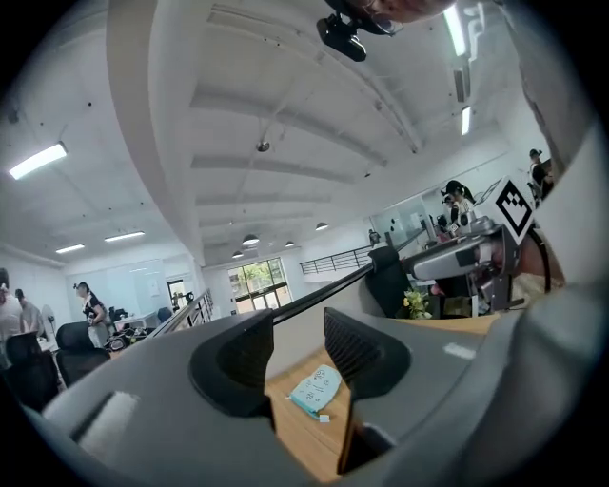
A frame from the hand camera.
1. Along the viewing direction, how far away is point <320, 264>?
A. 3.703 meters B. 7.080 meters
B
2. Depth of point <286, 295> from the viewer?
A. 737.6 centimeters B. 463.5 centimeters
A
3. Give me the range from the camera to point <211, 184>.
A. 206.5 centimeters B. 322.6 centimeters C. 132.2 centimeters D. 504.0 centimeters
B
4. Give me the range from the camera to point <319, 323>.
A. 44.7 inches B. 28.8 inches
B
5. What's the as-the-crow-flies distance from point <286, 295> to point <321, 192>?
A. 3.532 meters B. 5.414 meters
B
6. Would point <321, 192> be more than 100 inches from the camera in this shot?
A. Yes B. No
A
